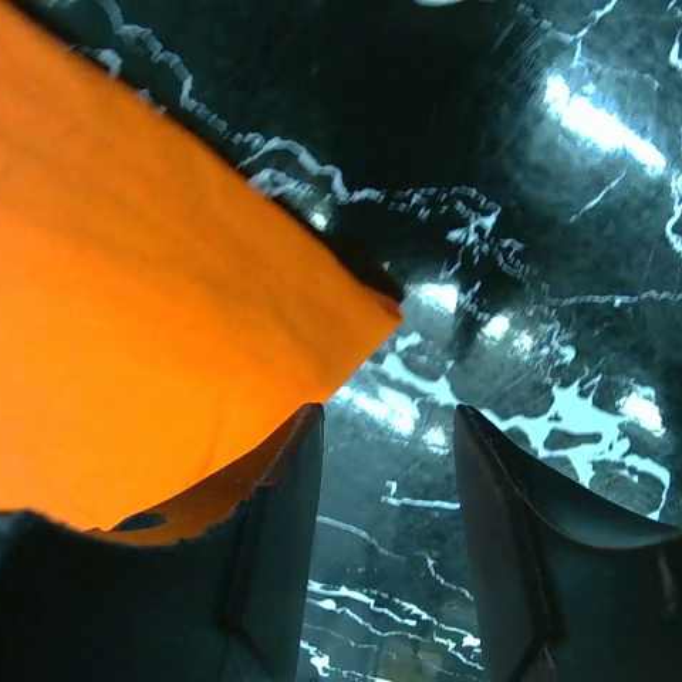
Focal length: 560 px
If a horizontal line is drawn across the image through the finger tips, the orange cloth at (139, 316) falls above it.
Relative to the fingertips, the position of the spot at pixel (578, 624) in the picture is lower.
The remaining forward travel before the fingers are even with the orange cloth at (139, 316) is 1.1 inches.
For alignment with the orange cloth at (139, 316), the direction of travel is left.
